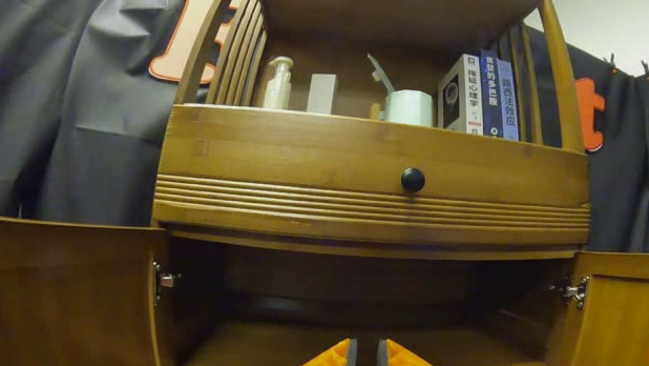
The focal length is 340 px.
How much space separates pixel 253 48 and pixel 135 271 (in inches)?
23.64

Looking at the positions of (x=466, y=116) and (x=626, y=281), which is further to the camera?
(x=466, y=116)

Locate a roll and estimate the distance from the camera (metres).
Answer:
(409, 106), 0.505 metres

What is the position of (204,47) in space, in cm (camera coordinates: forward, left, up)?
(40.3, 16.9, 20.5)

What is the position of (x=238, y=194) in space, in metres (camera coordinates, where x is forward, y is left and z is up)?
(0.326, 0.085, -0.012)

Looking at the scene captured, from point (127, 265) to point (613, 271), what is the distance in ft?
1.676

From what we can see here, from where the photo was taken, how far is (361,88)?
0.744 meters

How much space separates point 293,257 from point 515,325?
0.442m

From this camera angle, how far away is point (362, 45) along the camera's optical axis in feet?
2.489

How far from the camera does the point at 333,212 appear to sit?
1.071 ft

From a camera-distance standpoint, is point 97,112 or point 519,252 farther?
point 97,112

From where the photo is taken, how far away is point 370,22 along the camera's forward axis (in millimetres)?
693

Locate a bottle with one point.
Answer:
[277,83]

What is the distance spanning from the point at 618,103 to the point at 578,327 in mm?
935

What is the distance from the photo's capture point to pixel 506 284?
0.504m

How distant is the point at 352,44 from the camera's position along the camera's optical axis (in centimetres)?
76.0

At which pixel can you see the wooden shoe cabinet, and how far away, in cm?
(376, 163), 33.6 cm

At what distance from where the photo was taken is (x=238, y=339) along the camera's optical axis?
1.699 feet

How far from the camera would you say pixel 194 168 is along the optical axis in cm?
32.8

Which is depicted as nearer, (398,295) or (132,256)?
(132,256)
